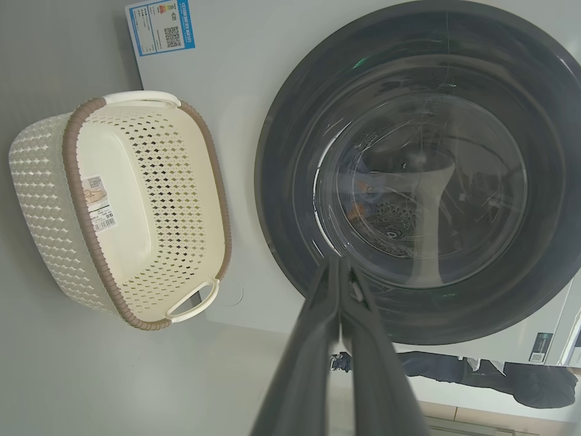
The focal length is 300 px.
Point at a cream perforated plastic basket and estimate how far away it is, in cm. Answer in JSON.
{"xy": [121, 153], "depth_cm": 42.5}
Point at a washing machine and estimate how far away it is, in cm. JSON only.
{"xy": [436, 128], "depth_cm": 38.6}
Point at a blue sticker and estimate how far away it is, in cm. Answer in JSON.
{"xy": [161, 26], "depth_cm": 37.7}
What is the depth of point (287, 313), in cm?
55.7
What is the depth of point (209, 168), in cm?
44.8
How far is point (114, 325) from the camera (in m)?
0.43
